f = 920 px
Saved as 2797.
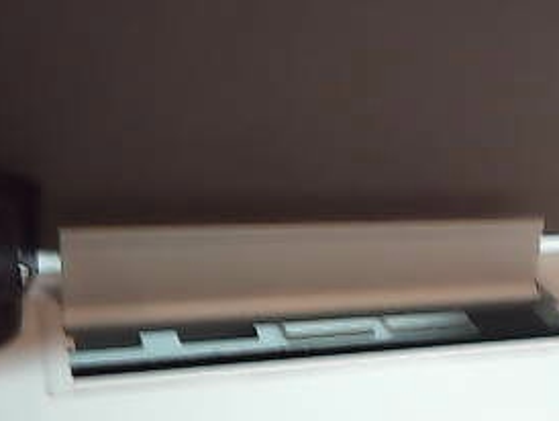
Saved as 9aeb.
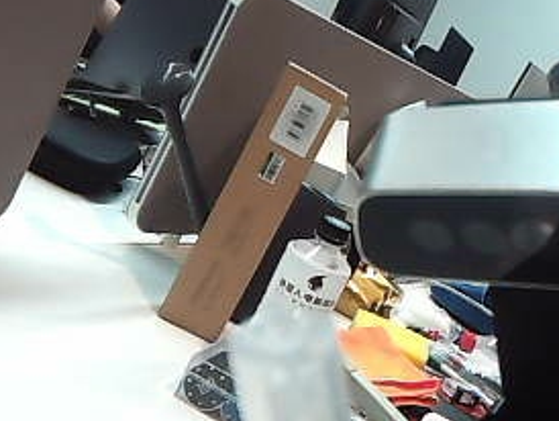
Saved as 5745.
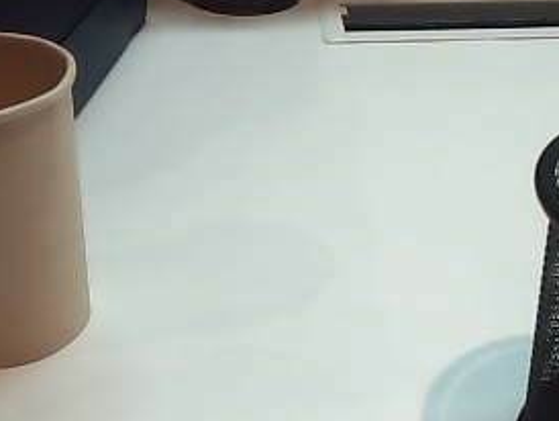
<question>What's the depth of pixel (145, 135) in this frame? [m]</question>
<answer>approximately 0.485 meters</answer>
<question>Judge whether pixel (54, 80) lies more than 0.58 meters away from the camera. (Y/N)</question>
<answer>N</answer>
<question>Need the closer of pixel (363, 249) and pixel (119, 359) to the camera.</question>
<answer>pixel (119, 359)</answer>
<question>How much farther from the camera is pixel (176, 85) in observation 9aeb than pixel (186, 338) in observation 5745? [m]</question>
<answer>0.663 meters</answer>
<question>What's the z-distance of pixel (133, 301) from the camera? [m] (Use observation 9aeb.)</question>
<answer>approximately 1.015 meters</answer>
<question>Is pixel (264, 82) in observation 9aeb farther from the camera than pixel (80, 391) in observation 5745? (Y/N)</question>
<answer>Y</answer>
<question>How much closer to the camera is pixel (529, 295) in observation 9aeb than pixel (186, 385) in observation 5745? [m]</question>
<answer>0.139 meters</answer>
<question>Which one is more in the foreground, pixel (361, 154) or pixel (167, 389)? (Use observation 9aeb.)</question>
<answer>pixel (167, 389)</answer>
